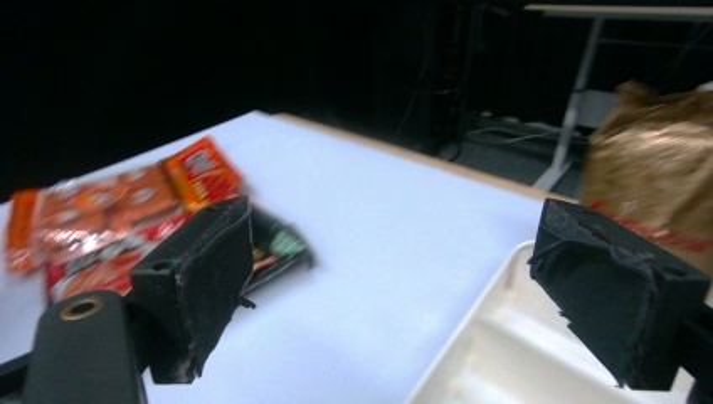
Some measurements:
the spot at (290, 345) depth value - 29.1 cm
which farther the spot at (69, 138) vs the tray at (505, 354) - The spot at (69, 138)
the bag at (656, 177) depth (from camera) - 21.8 cm
closest to lens, the spot at (498, 243) or the spot at (333, 113) - The spot at (498, 243)
the spot at (459, 118) z distance from camera - 174.7 cm
camera depth of the spot at (120, 22) - 106.6 cm
sensor-to-spot at (685, 204) distance - 21.1 cm
